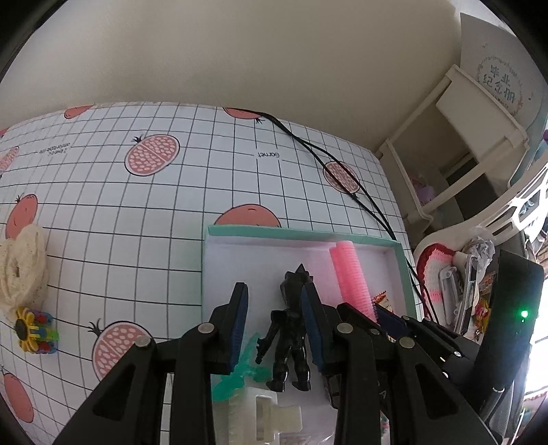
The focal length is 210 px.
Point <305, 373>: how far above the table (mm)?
19mm

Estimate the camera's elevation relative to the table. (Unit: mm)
176mm

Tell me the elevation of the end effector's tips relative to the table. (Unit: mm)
51mm

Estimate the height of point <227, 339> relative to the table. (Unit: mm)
94mm

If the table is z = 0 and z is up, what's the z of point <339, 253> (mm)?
28mm

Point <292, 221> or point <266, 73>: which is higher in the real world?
Point <266, 73>

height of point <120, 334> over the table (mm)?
0mm

